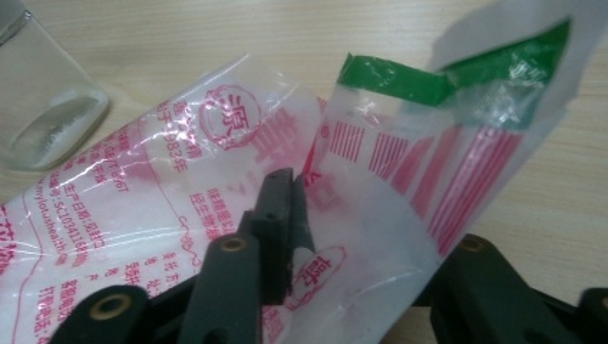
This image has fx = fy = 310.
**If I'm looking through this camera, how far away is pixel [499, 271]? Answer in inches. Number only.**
2.5

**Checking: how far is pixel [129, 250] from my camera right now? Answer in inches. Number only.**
5.5

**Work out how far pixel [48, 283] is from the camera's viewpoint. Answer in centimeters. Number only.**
12.9

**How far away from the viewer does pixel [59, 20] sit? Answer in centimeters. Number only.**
32.8

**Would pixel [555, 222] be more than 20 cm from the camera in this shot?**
Nope.

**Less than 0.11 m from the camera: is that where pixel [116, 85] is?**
Nope.

